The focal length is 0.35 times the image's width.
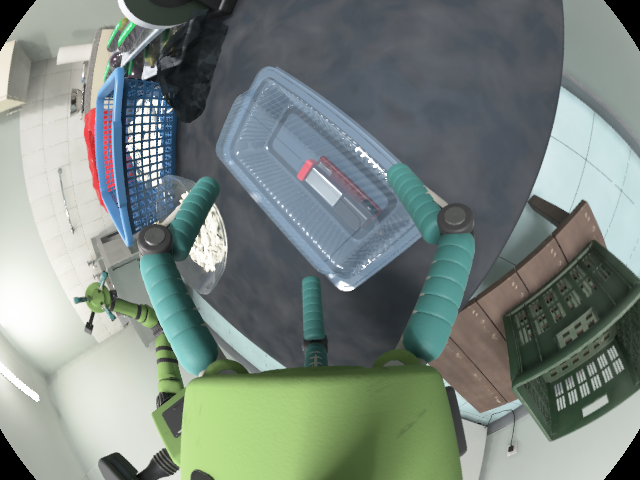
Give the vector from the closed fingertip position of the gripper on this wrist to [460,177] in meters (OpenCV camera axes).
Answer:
(0.107, -0.032, 0.002)

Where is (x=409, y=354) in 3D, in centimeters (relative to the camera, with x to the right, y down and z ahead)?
(2.3, 3.0, 5.0)

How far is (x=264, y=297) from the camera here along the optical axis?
0.295 meters

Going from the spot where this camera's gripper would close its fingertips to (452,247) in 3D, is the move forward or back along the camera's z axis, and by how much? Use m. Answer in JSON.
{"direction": "back", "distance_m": 0.067}

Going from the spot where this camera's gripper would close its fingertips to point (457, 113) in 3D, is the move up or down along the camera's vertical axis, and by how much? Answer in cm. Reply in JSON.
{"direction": "up", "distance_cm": 7.5}

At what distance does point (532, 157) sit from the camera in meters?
0.096

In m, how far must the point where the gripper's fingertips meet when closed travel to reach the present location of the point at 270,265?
0.150

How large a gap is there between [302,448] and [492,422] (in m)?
2.072

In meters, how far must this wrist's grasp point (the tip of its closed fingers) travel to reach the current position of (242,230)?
0.165

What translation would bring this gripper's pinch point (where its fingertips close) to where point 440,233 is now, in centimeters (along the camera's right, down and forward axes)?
(5.2, 0.9, -5.7)

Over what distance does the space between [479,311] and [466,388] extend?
14.18 inches

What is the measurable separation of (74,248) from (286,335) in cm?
251.0

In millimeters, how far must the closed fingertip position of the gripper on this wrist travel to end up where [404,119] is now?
102

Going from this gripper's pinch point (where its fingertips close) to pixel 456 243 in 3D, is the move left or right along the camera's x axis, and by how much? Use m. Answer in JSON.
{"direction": "right", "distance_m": 0.052}

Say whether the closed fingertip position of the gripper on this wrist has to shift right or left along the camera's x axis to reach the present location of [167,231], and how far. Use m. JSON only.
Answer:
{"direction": "left", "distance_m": 0.047}

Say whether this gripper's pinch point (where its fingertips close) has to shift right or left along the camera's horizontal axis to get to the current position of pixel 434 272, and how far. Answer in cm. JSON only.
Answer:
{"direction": "right", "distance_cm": 4.4}

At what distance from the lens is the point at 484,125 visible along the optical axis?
0.357ft

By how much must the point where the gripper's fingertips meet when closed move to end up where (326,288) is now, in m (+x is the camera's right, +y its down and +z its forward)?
(0.015, 0.062, 0.101)

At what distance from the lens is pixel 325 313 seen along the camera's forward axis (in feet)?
0.801

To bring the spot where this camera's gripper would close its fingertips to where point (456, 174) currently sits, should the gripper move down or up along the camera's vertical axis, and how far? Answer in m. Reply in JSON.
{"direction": "up", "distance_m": 0.034}
